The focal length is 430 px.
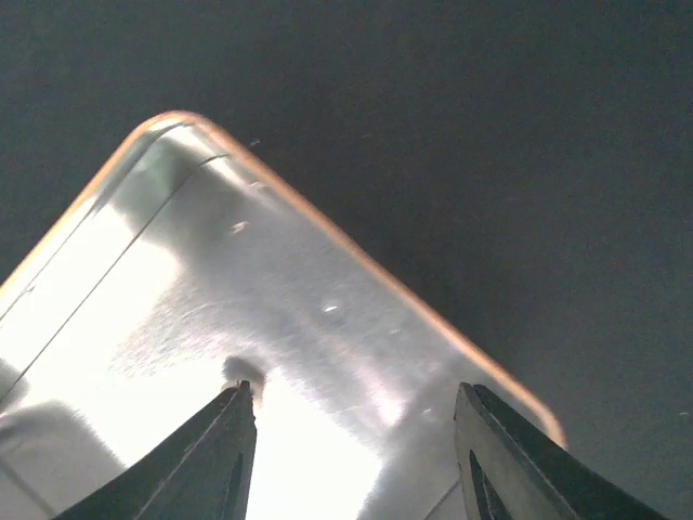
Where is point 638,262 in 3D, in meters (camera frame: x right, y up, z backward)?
(0.133, -0.001, -0.189)

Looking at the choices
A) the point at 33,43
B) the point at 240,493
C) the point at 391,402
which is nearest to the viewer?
the point at 240,493

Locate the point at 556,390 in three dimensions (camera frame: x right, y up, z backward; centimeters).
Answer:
(9.5, -5.7, -18.6)

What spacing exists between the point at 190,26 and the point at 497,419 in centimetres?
21.8

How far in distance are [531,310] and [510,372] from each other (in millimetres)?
29

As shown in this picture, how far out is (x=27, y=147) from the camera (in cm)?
20.5

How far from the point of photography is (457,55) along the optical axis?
0.643ft

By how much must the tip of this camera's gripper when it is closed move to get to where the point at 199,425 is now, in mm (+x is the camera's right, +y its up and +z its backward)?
(-27, 5, 24)

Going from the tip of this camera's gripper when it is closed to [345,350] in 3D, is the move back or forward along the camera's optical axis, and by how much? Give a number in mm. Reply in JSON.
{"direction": "forward", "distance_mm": 94}

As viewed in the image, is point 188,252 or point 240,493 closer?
point 240,493

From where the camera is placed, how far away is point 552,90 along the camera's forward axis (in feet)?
0.63

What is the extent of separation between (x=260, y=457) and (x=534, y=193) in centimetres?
17.2

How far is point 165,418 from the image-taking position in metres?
0.19

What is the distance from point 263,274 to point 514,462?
0.15 m

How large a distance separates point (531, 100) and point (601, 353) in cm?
11.8

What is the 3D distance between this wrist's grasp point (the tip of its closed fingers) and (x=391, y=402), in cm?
9.8

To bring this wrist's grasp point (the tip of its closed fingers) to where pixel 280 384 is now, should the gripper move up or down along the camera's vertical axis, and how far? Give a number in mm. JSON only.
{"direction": "down", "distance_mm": 22}

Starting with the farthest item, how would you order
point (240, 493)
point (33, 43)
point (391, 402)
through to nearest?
point (33, 43), point (391, 402), point (240, 493)

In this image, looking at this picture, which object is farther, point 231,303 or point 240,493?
point 231,303

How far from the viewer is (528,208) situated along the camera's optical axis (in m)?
0.19

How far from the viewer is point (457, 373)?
0.611 ft

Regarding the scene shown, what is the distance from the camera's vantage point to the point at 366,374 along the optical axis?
7.43 inches

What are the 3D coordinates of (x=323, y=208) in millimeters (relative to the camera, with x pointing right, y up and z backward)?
(-9, 24, -195)

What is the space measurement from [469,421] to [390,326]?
0.10m

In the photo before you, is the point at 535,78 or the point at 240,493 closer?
the point at 240,493

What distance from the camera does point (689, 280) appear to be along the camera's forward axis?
18.8 cm

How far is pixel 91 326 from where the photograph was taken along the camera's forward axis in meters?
0.20
